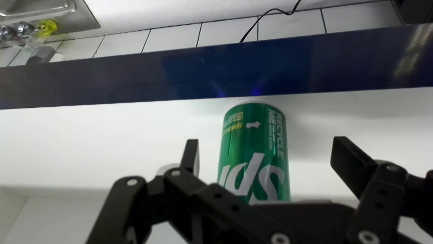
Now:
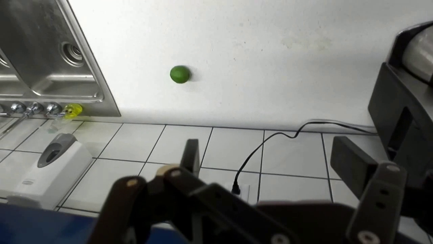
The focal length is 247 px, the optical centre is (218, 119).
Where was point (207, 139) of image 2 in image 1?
[197, 35]
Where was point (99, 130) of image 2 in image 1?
[81, 47]
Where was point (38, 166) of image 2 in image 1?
hidden
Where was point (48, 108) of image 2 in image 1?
[20, 29]
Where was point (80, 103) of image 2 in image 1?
[52, 17]
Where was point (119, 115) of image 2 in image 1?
[98, 26]
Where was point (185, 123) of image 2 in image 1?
[171, 24]
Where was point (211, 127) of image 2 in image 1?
[200, 23]
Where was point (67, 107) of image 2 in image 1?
[39, 24]
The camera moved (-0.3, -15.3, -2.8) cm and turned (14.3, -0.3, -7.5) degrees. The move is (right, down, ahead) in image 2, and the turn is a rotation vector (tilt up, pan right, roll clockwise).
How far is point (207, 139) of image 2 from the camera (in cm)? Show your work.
Match in image 1: (197, 35)
Lens distortion: small
With the camera's turn undone = (197, 35) rotated by (-14.3, 0.3, 7.5) degrees = (206, 98)
Parallax in y = 98 − 139 = -41 px
Pixels from centre = 98 − 119 = -21 px
Depth = (focal length × move down − pixels from centre × move ahead) ÷ parallax = (247 × (-15.3) − (-21) × (-2.8)) ÷ (-41) = (-3779.1 − 58.8) ÷ (-41) = -3837.9 ÷ (-41) = 93.6 cm
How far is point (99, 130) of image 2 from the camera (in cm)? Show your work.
Match in image 1: (81, 47)
Lens distortion: small
With the camera's turn undone = (81, 47) rotated by (-14.3, 0.3, 7.5) degrees = (95, 94)
Parallax in y = 94 − 130 = -36 px
Pixels from centre = 94 − 119 = -25 px
Depth = (focal length × move down − pixels from centre × move ahead) ÷ parallax = (247 × (-15.3) − (-25) × (-2.8)) ÷ (-36) = (-3779.1 − 70) ÷ (-36) = -3849.1 ÷ (-36) = 106.9 cm
